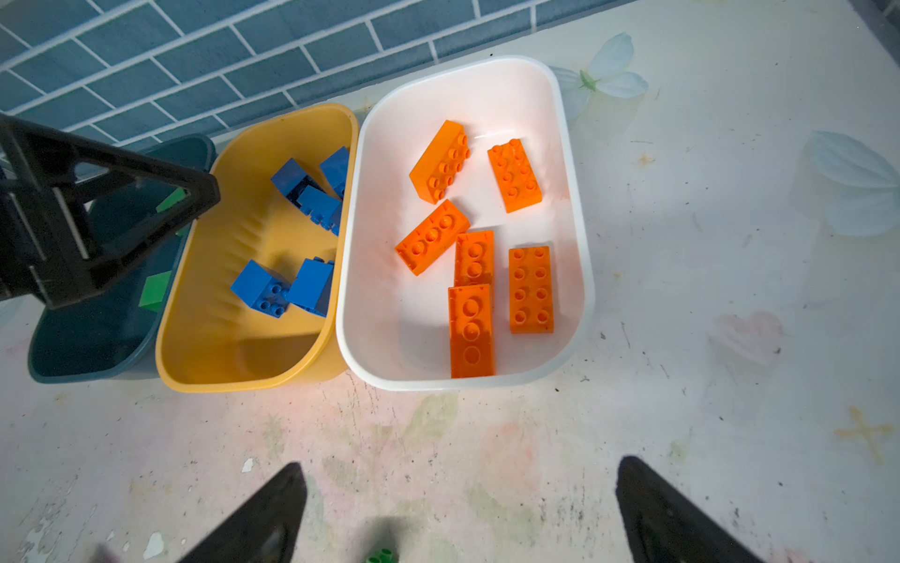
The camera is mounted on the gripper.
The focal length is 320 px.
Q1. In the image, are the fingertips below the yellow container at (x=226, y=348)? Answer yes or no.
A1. Yes.

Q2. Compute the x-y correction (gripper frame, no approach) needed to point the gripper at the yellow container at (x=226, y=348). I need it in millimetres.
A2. Shift 215 millimetres left and 91 millimetres down.

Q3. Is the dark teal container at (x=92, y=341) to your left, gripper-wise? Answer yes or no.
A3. Yes

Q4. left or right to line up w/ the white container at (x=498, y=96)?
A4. It's right for the white container at (x=498, y=96).

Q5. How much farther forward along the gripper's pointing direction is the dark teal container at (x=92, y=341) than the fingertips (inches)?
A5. The dark teal container at (x=92, y=341): 8.6 inches.

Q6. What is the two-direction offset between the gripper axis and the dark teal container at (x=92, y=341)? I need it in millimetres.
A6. It's 379 millimetres left and 103 millimetres down.

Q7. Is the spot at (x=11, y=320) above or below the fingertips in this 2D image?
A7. The spot at (x=11, y=320) appears above the fingertips in the 2D image.

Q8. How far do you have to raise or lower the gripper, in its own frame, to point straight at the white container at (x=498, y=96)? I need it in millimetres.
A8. Go 106 millimetres up.

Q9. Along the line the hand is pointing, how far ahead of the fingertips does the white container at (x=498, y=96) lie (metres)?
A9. 0.264 metres or so.

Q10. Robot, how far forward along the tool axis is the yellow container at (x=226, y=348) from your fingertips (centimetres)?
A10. Estimated 18.6 centimetres.

